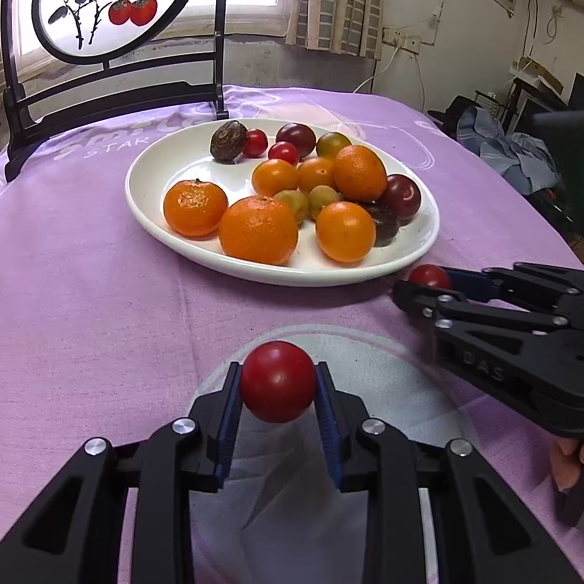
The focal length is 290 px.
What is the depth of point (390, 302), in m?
0.178
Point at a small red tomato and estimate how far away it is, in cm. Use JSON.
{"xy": [278, 382], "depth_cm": 10.1}
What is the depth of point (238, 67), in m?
0.784
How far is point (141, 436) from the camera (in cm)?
11.6
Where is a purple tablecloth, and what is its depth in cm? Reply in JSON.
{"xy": [43, 310], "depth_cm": 14.9}
